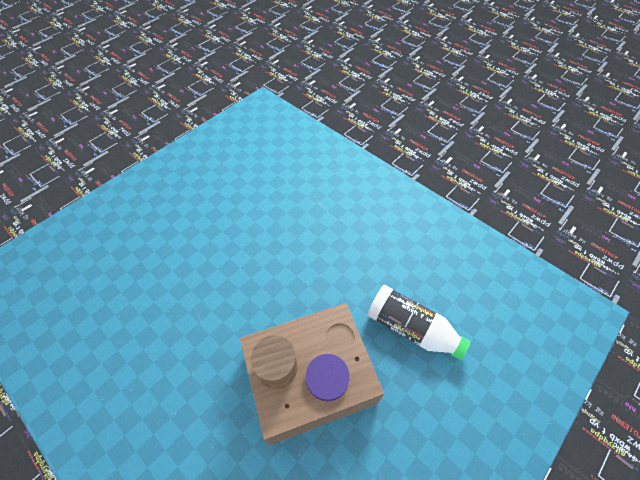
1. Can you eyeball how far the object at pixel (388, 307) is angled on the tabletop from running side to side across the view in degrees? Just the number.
33
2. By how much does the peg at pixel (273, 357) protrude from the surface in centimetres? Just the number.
5
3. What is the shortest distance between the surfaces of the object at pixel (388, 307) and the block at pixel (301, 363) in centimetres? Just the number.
3
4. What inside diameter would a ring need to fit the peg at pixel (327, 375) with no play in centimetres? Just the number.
5
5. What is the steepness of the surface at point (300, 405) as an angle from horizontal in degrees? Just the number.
0
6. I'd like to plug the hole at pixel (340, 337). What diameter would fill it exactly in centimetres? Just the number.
4
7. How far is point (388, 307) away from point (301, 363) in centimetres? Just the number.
15
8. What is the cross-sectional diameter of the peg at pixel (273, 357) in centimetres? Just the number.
5
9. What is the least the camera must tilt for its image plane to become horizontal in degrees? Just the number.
33
